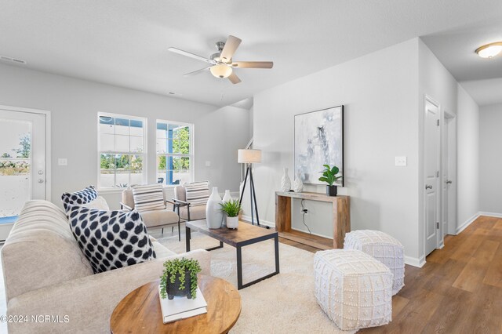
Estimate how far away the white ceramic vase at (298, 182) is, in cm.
409.4
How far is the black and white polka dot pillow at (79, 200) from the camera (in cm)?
243.2
